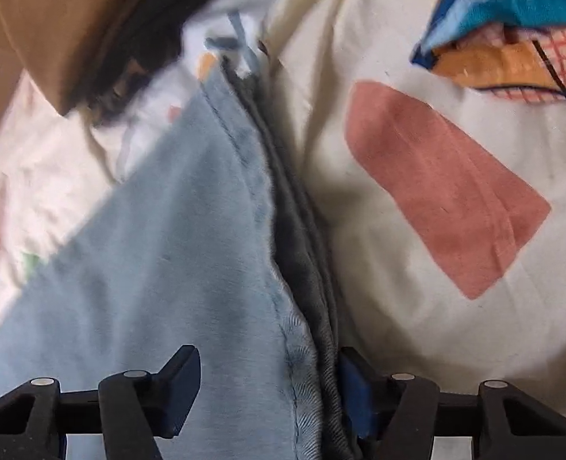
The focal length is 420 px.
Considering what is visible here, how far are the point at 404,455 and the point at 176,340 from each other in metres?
0.17

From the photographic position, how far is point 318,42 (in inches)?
6.82

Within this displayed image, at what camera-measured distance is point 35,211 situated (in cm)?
41.2

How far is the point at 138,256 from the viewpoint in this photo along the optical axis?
0.808ft

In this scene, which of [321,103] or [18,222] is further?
[18,222]

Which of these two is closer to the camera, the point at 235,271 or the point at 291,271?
the point at 291,271

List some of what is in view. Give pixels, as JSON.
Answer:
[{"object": "leg hem", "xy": [304, 326]}]

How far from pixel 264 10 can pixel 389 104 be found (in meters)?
0.10

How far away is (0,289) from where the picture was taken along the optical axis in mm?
487

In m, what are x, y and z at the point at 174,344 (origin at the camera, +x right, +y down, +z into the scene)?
(-0.058, 0.061, 0.217)

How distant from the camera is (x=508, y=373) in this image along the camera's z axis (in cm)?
11.6

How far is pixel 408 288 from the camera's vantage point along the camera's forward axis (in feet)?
0.50

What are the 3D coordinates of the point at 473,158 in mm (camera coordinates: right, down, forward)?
(67, -26, 137)

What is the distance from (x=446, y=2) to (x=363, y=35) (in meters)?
0.04

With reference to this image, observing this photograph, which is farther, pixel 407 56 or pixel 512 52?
pixel 407 56

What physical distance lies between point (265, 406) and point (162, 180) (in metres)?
0.14

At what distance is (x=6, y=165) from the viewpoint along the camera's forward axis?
22.14 inches

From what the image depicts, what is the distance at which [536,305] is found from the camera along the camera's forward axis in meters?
0.11
